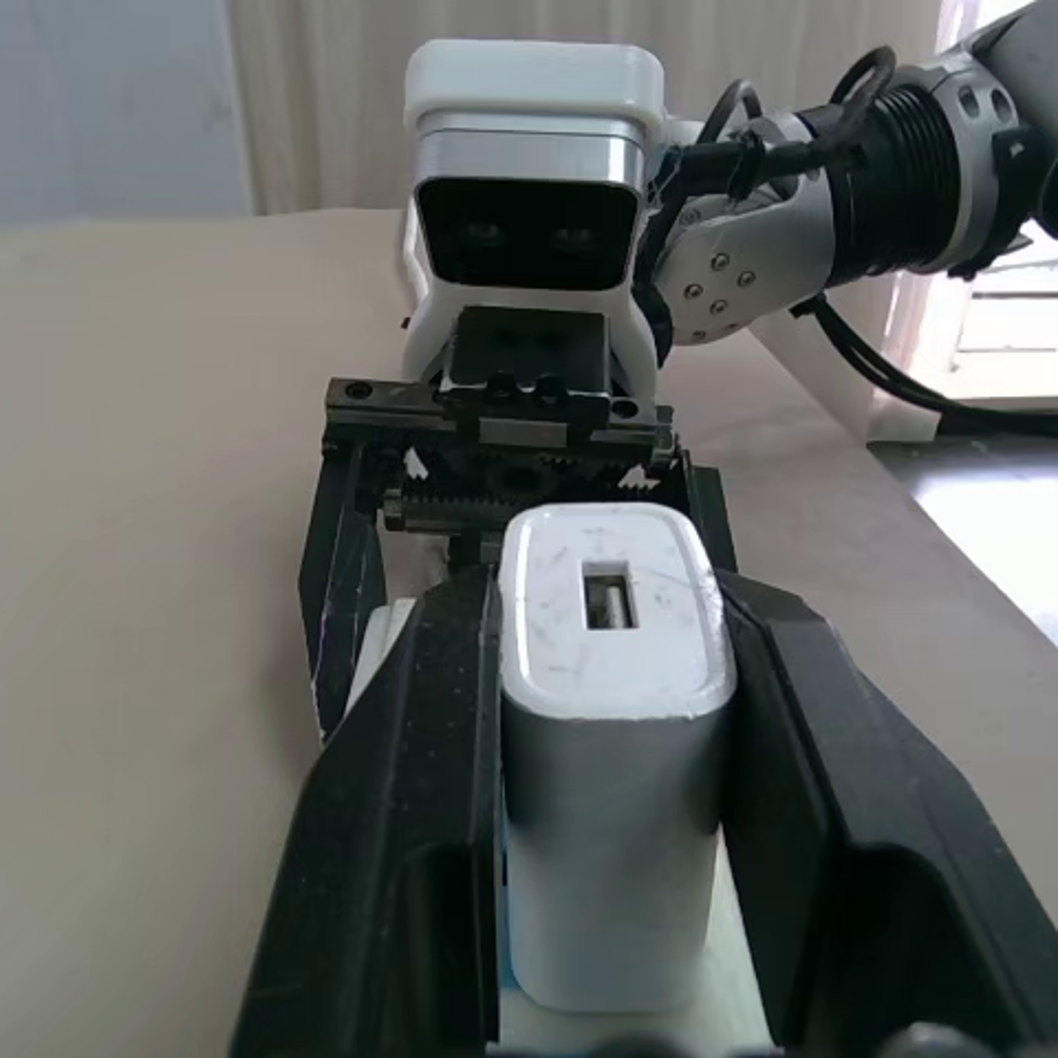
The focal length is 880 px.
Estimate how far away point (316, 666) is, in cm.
15.5
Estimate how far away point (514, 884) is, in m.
0.09
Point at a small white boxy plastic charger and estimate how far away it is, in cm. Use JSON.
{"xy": [618, 673], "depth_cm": 7.8}
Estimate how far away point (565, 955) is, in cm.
9.4
